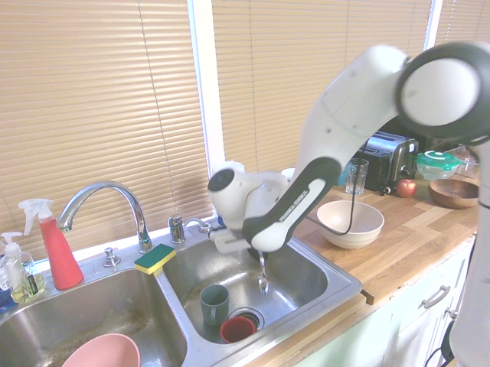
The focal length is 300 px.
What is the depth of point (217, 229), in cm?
77.5
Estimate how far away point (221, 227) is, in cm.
77.1
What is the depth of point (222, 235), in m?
0.78
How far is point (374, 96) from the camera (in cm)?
42.4
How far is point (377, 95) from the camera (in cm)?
42.2
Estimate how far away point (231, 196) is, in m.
0.65
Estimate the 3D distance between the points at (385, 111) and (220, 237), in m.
0.49
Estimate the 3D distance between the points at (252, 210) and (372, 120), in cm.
28.2
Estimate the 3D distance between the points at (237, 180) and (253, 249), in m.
0.28
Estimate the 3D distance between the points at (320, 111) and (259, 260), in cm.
52.6
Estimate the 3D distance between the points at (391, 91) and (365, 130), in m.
0.07
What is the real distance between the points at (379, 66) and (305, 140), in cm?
15.4
